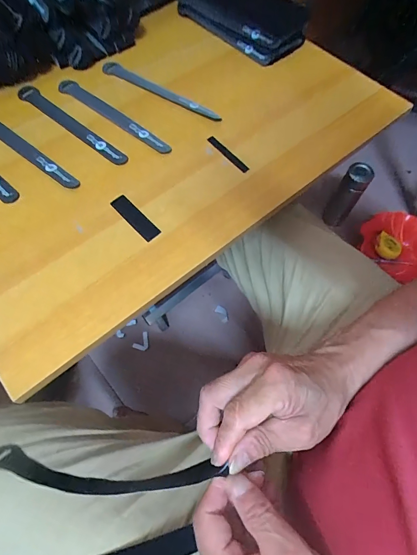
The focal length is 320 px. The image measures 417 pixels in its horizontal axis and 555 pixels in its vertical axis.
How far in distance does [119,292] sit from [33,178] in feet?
0.582

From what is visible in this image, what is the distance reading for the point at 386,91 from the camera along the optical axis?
0.457 m

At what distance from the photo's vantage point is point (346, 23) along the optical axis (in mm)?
446

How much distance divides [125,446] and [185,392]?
1.542 ft

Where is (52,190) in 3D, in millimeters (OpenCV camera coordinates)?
(-175, -98, 363)

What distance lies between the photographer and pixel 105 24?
44.3 cm

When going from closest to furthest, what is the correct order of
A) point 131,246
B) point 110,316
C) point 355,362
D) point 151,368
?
point 355,362
point 110,316
point 131,246
point 151,368

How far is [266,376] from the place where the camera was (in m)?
0.235

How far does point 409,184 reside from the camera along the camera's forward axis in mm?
1091

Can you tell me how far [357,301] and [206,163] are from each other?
24.8 centimetres

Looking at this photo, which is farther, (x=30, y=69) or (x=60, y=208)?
(x=30, y=69)

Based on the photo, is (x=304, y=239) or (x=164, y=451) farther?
(x=304, y=239)

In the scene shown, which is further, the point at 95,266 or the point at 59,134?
the point at 59,134

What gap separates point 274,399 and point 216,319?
59.6 cm

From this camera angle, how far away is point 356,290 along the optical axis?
0.400 m

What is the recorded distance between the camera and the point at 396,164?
3.432 feet

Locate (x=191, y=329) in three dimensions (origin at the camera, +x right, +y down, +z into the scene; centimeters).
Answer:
(-4.3, 13.0, 81.4)

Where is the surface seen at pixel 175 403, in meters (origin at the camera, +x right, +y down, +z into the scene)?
(-0.079, 0.301, 0.773)

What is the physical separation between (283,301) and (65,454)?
0.995ft

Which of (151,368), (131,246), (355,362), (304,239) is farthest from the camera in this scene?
(151,368)

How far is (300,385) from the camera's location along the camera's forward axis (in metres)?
0.237

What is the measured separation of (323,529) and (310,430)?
0.064m

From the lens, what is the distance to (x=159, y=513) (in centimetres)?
27.8
